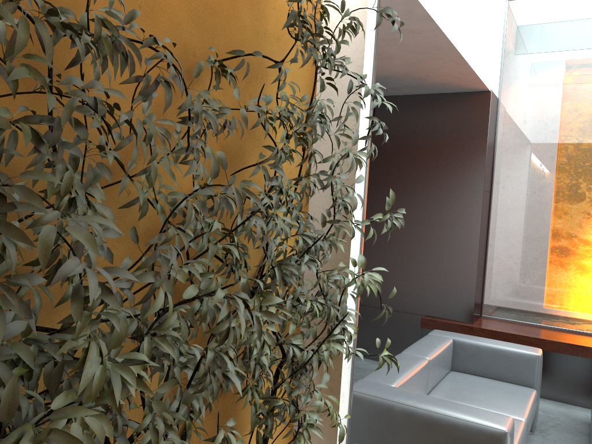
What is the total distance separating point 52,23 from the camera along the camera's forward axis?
1.02 m

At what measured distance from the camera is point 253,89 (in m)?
2.14

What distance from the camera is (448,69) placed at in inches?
178

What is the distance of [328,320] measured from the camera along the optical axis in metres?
2.17

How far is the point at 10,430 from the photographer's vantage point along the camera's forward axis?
117cm

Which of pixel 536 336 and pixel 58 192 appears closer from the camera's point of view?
pixel 58 192

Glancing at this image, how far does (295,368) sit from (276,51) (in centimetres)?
136

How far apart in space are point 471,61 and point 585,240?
7.43 ft

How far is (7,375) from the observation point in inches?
38.2

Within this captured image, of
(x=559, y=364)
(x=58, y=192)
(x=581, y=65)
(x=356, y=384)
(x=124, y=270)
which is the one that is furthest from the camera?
(x=581, y=65)

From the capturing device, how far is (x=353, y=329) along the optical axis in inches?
93.9

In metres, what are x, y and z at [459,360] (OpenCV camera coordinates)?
(1.40, 1.19, 4.39)

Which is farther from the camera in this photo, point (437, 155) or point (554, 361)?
point (437, 155)

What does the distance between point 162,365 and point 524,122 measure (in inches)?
205

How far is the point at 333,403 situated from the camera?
255 cm

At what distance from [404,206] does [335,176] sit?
3.71 metres

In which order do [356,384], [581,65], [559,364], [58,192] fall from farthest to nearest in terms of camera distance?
[581,65] → [559,364] → [356,384] → [58,192]

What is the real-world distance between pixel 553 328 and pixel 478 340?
1.48 meters

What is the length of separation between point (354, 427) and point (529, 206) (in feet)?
11.7

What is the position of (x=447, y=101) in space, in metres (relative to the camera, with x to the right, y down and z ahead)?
(1.61, -1.27, 5.42)

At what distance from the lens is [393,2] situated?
3.15 meters

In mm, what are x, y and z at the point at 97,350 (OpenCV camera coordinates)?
(-380, 245, 982)

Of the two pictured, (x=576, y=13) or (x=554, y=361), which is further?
(x=576, y=13)
